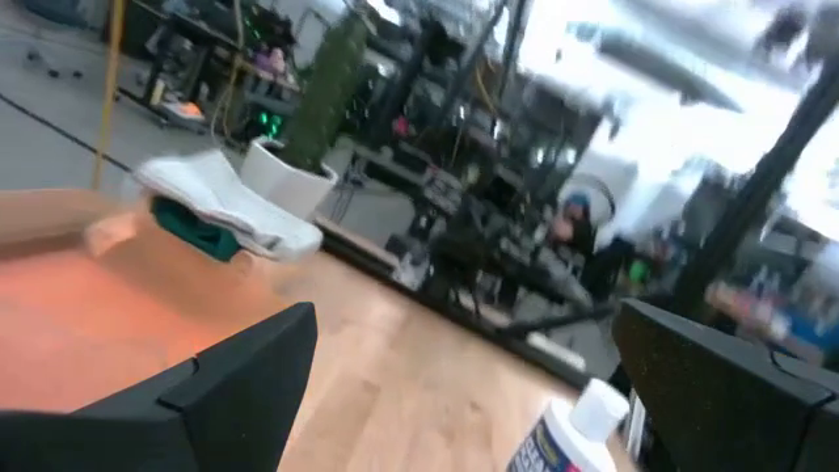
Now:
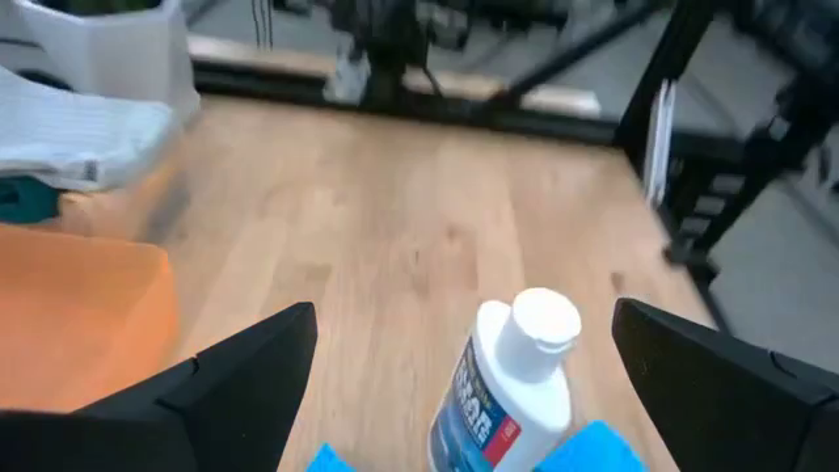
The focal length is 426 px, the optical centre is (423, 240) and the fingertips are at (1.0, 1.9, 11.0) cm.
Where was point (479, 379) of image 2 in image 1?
[549, 443]
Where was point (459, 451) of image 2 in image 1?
out of view
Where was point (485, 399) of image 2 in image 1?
[552, 455]
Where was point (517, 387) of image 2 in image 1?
[582, 443]
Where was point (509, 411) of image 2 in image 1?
[574, 460]
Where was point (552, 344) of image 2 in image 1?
[616, 409]
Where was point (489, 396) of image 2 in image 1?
[558, 452]
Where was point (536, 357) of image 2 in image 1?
[604, 418]
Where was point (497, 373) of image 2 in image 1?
[568, 431]
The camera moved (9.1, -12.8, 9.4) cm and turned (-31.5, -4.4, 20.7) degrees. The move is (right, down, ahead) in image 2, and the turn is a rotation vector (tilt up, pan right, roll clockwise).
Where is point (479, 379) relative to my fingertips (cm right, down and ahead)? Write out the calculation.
In image 1: (549, 443)
Lens distortion: small
With the camera's turn undone = (549, 443) rotated by (31.5, 4.4, -20.7) degrees = (596, 142)
Shift in y = 142 - 379 = -237 px
Pixels from centre = 142 - 240 = -98 px
Depth = (focal length * move down - pixels from centre * move ahead) / shift = (426 * (-12.8) - (-98) * 9.4) / (-237) = (-5452.8 - (-921.2)) / (-237) = -4531.6 / (-237) = 19.1 cm
Right of the camera = (x - centre x) * depth / focal length = (479 - 423) * 19.1 / 426 = 2.5 cm
Down from the camera = (y - centre y) * depth / focal length = (379 - 240) * 19.1 / 426 = 6.2 cm
Offset = (right, down, depth) - fingertips = (2.5, 6.2, 19.1) - (1.0, 1.9, 11.0) = (1.5, 4.3, 8.1) cm
Between the fingers? no
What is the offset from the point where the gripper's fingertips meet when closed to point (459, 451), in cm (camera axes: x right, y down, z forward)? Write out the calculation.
In image 1: out of view, so can't triangulate
Depth by eye ~ 21.4 cm
Right of the camera = (x - centre x) * depth / focal length = (459 - 423) * 21.4 / 426 = 1.8 cm
Down from the camera = (y - centre y) * depth / focal length = (451 - 240) * 21.4 / 426 = 10.6 cm
Offset = (right, down, depth) - fingertips = (1.8, 10.6, 21.4) - (1.0, 1.9, 11.0) = (0.8, 8.7, 10.4) cm
Between the fingers? no
